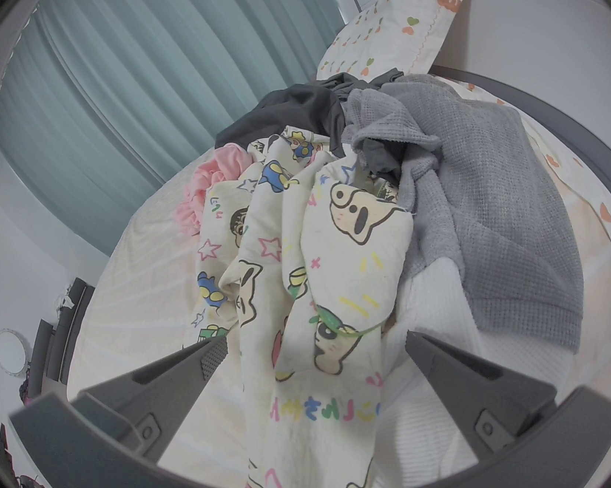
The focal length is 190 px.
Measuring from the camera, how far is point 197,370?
63 millimetres

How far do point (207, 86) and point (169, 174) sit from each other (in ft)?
2.44

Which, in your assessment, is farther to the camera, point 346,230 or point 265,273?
point 265,273

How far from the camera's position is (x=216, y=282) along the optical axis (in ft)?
0.62

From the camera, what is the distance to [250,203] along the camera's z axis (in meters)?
0.18

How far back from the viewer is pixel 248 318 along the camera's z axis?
0.394ft

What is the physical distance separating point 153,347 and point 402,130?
441 millimetres

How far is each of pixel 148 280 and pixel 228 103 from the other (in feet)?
3.92

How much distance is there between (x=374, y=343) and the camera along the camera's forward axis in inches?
3.65

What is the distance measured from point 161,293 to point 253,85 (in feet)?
4.20

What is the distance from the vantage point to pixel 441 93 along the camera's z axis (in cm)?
13.1

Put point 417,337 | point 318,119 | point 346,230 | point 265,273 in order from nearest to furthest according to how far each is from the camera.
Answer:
point 417,337 < point 346,230 < point 265,273 < point 318,119

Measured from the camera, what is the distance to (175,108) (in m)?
0.95

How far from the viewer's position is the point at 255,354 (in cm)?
10.8

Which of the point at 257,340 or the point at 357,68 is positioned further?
the point at 357,68

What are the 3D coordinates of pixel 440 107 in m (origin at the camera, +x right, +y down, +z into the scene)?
(0.125, -0.127, 0.130)

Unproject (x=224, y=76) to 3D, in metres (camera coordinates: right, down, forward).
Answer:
(-0.507, -1.033, 0.888)

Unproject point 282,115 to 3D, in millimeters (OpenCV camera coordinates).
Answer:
(-38, -208, 272)

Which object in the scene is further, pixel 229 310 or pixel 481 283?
pixel 229 310

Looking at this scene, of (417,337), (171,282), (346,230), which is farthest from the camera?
(171,282)

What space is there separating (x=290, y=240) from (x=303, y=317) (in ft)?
0.18

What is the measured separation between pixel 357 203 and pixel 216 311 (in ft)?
0.61

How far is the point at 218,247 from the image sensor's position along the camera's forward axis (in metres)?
0.19
